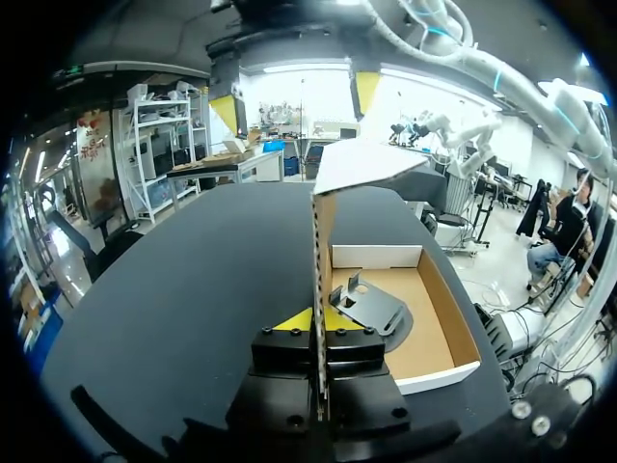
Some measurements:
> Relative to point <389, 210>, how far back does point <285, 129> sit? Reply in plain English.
Seen from the camera, point <285, 129> lies further off than point <389, 210> by about 144.5 in.
